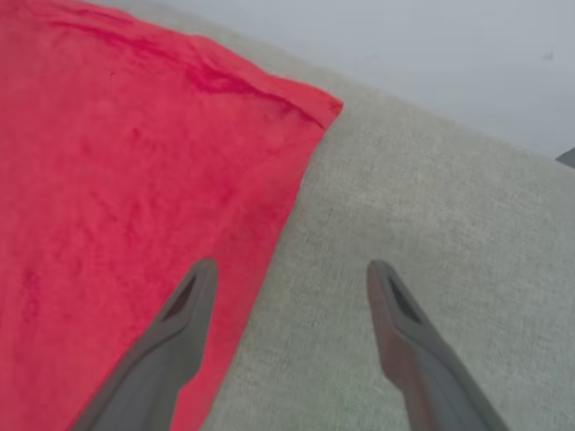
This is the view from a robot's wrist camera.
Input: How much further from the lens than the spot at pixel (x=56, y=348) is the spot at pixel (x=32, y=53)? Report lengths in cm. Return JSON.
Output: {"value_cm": 4.7}
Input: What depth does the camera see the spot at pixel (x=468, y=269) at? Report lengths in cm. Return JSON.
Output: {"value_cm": 22.5}
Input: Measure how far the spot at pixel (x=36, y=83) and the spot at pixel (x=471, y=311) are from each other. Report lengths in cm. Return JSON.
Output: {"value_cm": 29.6}
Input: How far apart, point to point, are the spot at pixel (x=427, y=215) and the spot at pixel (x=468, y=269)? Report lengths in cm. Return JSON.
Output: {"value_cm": 3.9}
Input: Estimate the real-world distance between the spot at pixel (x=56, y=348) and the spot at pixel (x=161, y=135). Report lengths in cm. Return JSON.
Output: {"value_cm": 12.9}
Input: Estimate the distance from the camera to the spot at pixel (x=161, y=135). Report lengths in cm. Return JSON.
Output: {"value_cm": 22.9}
